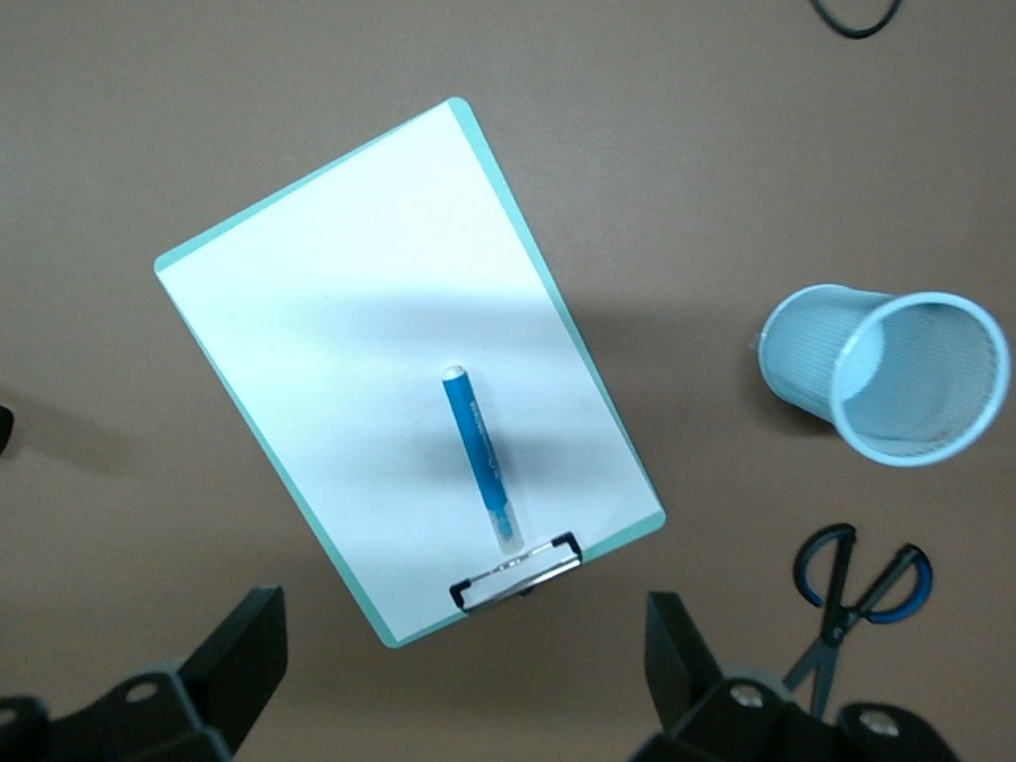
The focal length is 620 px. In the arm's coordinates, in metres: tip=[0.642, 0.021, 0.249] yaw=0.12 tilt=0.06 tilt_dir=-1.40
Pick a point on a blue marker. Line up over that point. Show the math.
Blue marker: pixel (456, 381)
Where the gripper would land: (490, 409)
Offset right in the image ≈ -0.021 m
Offset up in the image ≈ 0.022 m
Image right, in the arm's axes = (cos(yaw), sin(yaw)) = (cos(0.12), sin(0.12)) = (0.993, 0.120)
Image up, in the arm's axes = (-sin(yaw), cos(yaw)) = (-0.120, 0.993)
Move = offset right * image right + offset up * image up = -0.021 * (0.993, 0.120) + 0.022 * (-0.120, 0.993) = (-0.023, 0.019) m
New position = tip + move = (0.642, 0.021) + (-0.023, 0.019) = (0.619, 0.040) m
Length of the move = sqrt((-0.023)^2 + 0.019^2) = 0.030 m
Lined up to begin with (within 0.02 m)? 0.030 >= 0.02, so no
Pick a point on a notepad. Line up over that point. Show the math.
Notepad: pixel (392, 269)
Where the gripper would land: (490, 409)
Offset right in the image ≈ -0.059 m
Offset up in the image ≈ 0.092 m
Image right, in the arm's axes = (cos(yaw), sin(yaw)) = (cos(0.12), sin(0.12)) = (0.993, 0.120)
Image up, in the arm's axes = (-sin(yaw), cos(yaw)) = (-0.120, 0.993)
Move = offset right * image right + offset up * image up = -0.059 * (0.993, 0.120) + 0.092 * (-0.120, 0.993) = (-0.070, 0.084) m
New position = tip + move = (0.642, 0.021) + (-0.070, 0.084) = (0.572, 0.105) m
Length of the move = sqrt((-0.070)^2 + 0.084^2) = 0.109 m
Lined up to begin with (within 0.02 m)? 0.109 >= 0.02, so no
